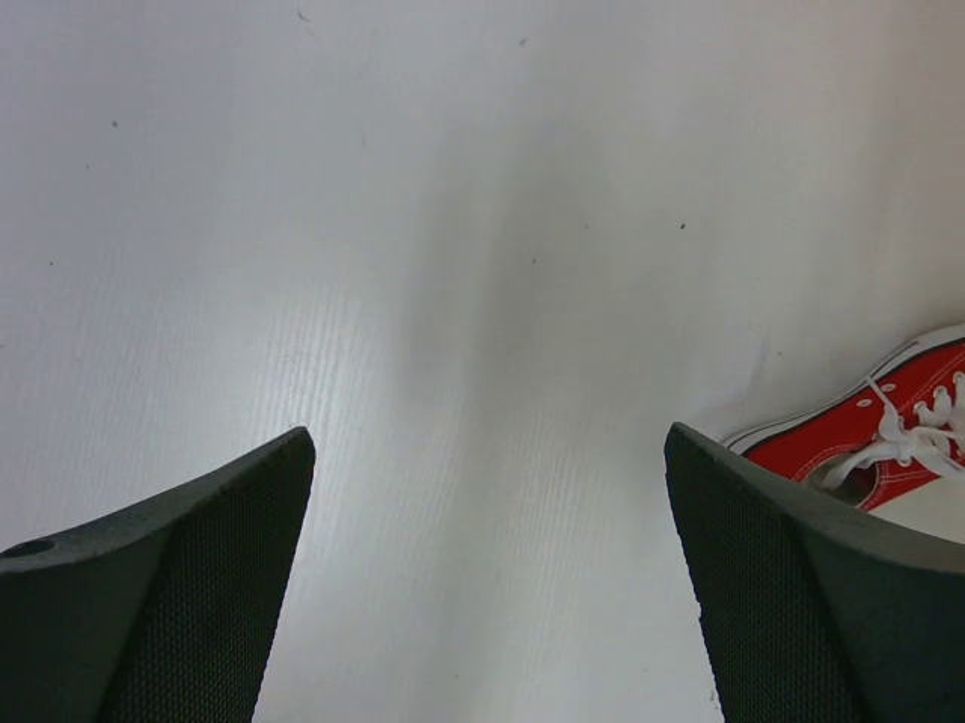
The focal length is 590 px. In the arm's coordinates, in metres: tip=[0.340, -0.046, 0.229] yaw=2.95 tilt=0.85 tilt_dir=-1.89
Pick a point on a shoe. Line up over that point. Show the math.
Shoe: at (885, 437)
Going straight down, the gripper lands at: (438, 381)
Gap right in the picture ≈ 0.261 m
Gap up in the picture ≈ -0.034 m
Picture right, in the arm's axes = (cos(yaw), sin(yaw)) = (cos(2.95), sin(2.95)) = (-0.982, 0.190)
Picture up, in the arm's axes = (-sin(yaw), cos(yaw)) = (-0.190, -0.982)
Move = gap right × picture right + gap up × picture up = 0.261 × (-0.982, 0.190) + (-0.034) × (-0.190, -0.982) = (-0.250, 0.083) m
New position = tip + move = (0.340, -0.046) + (-0.250, 0.083) = (0.090, 0.037) m
Distance to move = √((-0.250)² + 0.083²) = 0.263 m
Already lined up (within 0.02 m)? 0.263 ≥ 0.02, so no
